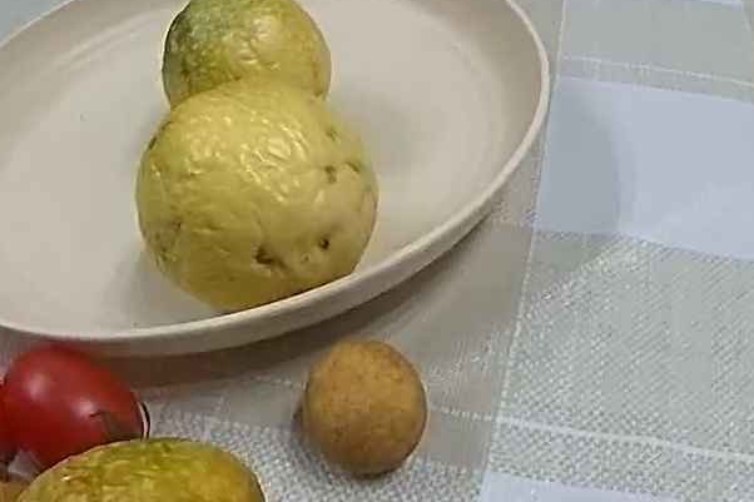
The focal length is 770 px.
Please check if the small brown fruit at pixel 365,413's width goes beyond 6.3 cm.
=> No.
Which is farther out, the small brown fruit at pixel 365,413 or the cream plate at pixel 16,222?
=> cream plate
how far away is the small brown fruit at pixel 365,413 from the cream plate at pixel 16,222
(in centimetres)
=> 13.8
